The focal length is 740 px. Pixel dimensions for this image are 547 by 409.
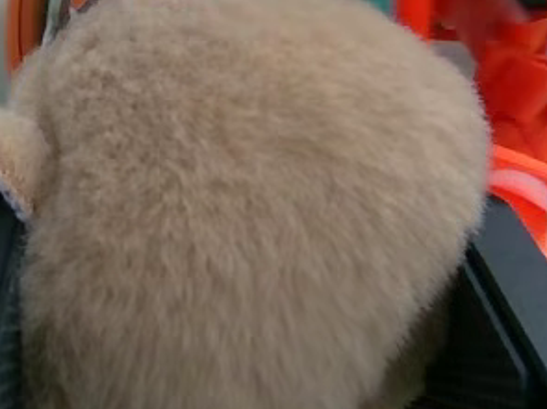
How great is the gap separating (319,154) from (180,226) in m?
0.015

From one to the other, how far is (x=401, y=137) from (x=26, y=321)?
1.55 inches

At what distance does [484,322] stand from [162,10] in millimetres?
44

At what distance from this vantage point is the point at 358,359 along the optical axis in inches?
2.75

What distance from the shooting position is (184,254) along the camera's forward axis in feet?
0.213

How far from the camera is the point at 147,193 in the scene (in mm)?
67

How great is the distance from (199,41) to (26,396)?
0.127ft

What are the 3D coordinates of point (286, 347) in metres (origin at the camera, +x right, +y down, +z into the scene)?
(0.001, 0.012, 0.067)

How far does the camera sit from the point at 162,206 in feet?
0.217

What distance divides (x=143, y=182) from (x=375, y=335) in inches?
1.00

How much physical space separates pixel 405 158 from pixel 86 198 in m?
0.030

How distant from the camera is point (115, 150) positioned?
0.227ft

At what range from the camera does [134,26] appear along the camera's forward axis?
76 millimetres

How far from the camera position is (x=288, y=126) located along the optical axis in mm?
70

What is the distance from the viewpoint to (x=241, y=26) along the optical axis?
75 mm

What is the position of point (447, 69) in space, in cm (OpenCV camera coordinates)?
(1.8, -1.5, 8.1)

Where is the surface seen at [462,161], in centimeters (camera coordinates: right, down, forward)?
(1.8, -0.4, 7.5)

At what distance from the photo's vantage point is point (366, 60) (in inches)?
2.97
